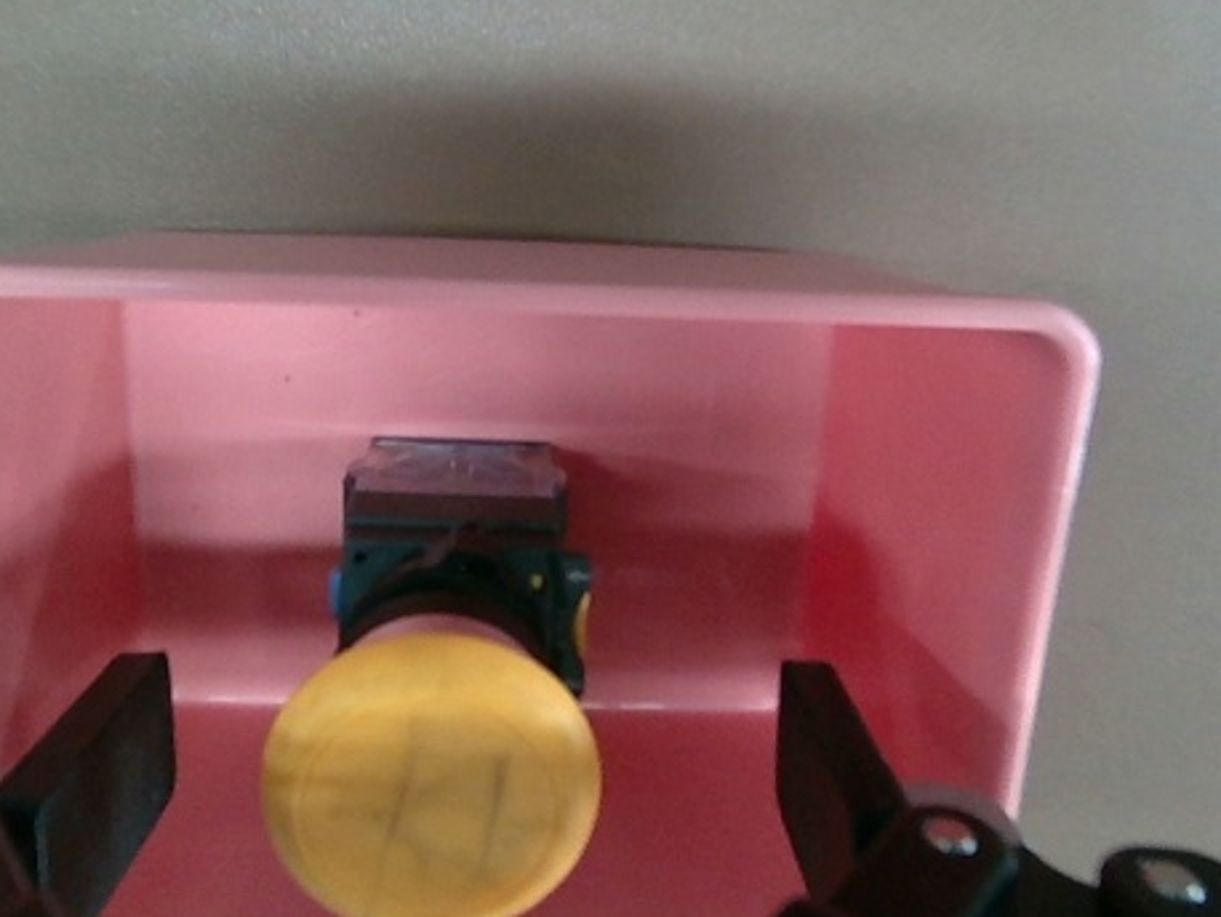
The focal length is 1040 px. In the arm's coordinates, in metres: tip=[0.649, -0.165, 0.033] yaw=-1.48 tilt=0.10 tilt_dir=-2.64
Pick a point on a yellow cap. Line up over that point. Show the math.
Yellow cap: at (433, 785)
Going straight down, the gripper lands at: (485, 686)
Offset right in the image ≈ -0.005 m
Offset up in the image ≈ 0.016 m (measured in the arm's xy plane; from this camera angle, the point appears below the landing spot)
Image right, in the arm's axes = (cos(yaw), sin(yaw)) = (cos(-1.48), sin(-1.48)) = (0.091, -0.996)
Image up, in the arm's axes = (-sin(yaw), cos(yaw)) = (0.996, 0.091)
Move = offset right × image right + offset up × image up = -0.005 × (0.091, -0.996) + 0.016 × (0.996, 0.091) = (0.015, 0.006) m
New position = tip + move = (0.649, -0.165) + (0.015, 0.006) = (0.664, -0.159) m
Length of the move = √(0.015² + 0.006²) = 0.016 m
Already lined up (within 0.02 m)? 0.016 < 0.02, so yes
